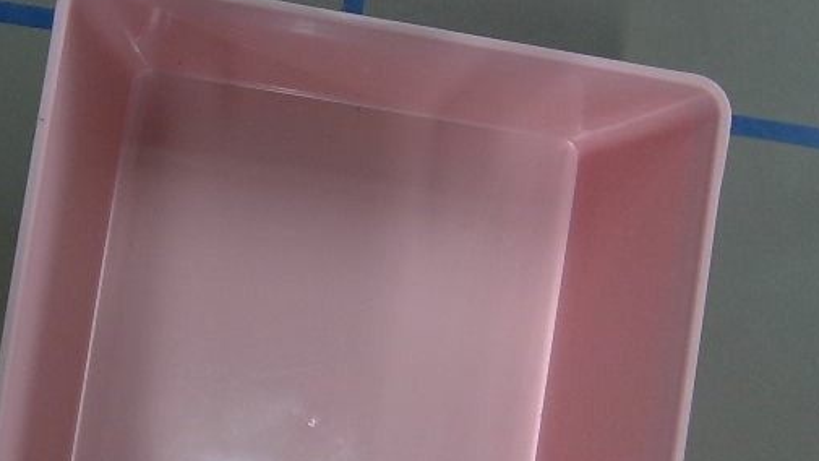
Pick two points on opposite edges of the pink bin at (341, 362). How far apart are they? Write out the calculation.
Real span ~ 24.5 cm
Edges: (12, 293), (690, 397)
Apparent span = sqrt((690 - 12)**2 + (397 - 293)**2) = 686 px
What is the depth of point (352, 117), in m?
0.366
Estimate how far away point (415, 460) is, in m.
0.366
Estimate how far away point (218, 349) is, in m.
0.360
